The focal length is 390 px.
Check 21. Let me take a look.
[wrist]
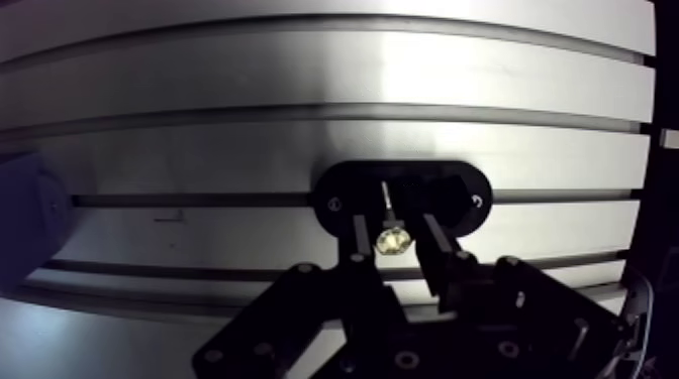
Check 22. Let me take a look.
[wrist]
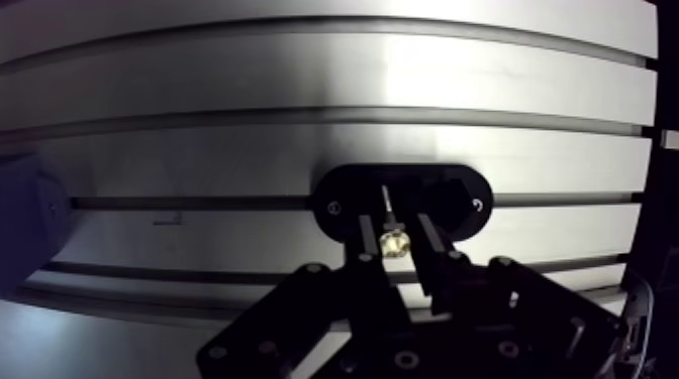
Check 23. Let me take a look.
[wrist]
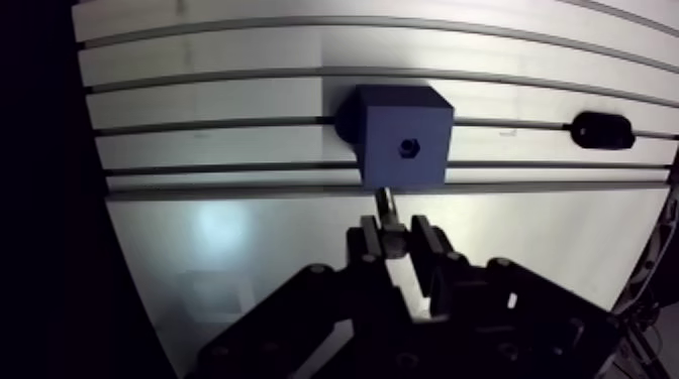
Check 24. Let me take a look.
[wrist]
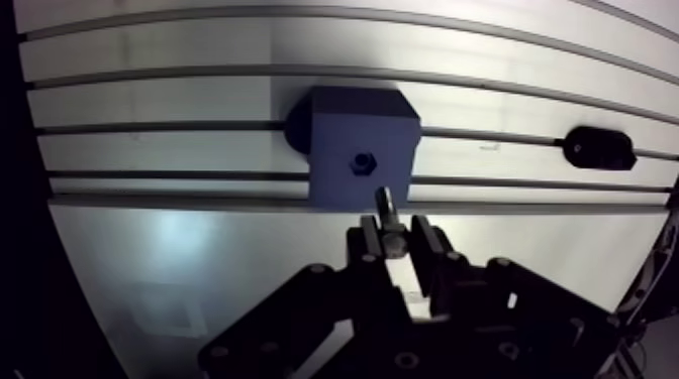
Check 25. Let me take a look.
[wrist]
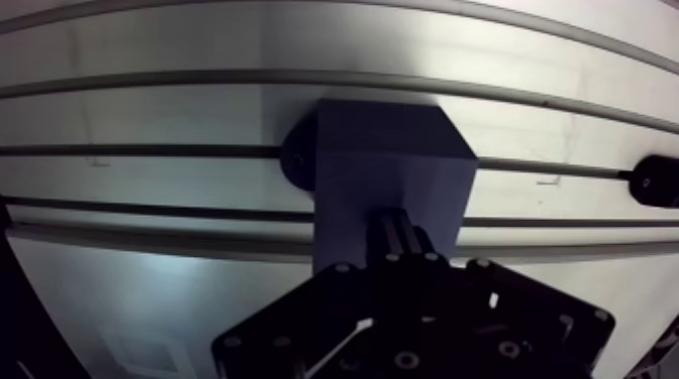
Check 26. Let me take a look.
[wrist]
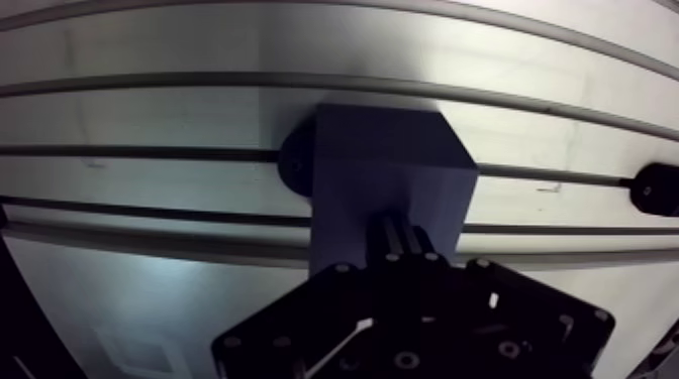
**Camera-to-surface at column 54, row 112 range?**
Roughly 0.219 metres.

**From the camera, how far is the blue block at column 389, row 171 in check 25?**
Roughly 0.172 metres.

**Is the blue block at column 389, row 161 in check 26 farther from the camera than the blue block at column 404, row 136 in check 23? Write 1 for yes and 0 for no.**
0

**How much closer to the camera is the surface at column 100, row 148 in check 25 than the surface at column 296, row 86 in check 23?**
0.115 metres.

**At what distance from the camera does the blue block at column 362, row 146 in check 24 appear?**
Roughly 0.267 metres.

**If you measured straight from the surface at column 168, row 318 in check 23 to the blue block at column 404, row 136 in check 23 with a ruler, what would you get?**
Roughly 0.415 metres.

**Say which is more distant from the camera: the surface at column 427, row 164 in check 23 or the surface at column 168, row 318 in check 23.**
The surface at column 168, row 318 in check 23.

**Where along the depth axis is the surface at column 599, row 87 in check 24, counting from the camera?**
Roughly 0.313 metres.

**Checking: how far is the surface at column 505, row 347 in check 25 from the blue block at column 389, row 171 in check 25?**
Roughly 0.104 metres.

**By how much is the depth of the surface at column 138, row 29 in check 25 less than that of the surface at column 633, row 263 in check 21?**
0.044 metres.

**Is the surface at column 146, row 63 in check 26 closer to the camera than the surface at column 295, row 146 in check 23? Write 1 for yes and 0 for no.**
1

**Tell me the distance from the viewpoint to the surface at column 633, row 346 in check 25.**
Roughly 0.380 metres.

